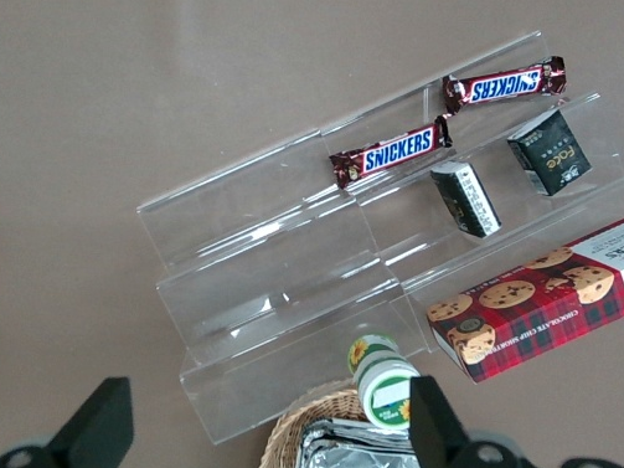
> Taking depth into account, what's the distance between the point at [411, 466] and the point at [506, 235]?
Roughly 0.280 meters.
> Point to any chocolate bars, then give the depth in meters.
[388, 150], 0.512 meters
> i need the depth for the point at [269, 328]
Roughly 0.559 meters.
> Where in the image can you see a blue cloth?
Can't see any blue cloth.
